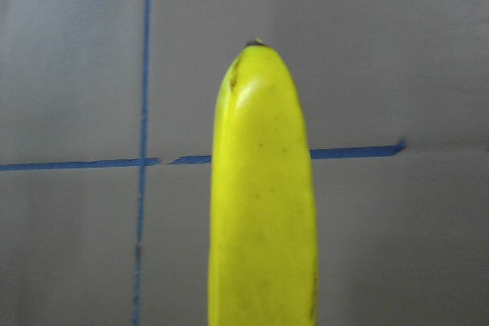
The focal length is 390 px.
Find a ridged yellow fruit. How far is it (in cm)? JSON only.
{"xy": [263, 248], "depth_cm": 11.7}
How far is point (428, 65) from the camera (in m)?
0.364
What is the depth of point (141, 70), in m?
0.532
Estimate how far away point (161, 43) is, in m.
0.520
